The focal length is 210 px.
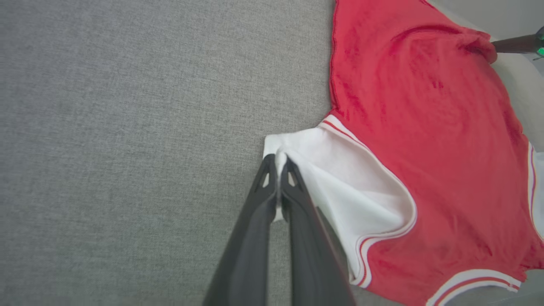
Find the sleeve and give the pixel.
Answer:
(340, 186)

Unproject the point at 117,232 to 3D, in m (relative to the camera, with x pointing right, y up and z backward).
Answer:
(-0.095, -0.053, -0.124)

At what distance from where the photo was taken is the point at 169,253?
0.430 ft

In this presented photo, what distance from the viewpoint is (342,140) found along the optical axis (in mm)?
177

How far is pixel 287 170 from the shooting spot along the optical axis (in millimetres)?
91

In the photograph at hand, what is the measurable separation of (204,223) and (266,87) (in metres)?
0.115

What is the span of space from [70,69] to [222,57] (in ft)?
0.341

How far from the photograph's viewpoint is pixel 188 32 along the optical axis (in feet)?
0.543

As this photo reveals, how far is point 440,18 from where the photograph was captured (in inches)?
11.30

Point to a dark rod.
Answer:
(516, 44)

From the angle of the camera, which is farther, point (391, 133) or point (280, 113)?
point (391, 133)

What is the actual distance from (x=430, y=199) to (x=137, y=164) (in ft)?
0.841

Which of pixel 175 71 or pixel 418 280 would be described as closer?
pixel 175 71

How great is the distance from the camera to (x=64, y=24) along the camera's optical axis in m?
0.141

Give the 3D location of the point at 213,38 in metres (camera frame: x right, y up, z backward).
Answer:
(-0.048, 0.090, -0.171)

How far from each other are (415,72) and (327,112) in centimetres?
14.2

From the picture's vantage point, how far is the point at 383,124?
8.00 inches

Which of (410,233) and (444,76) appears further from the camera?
(444,76)

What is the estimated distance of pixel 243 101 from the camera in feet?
0.539
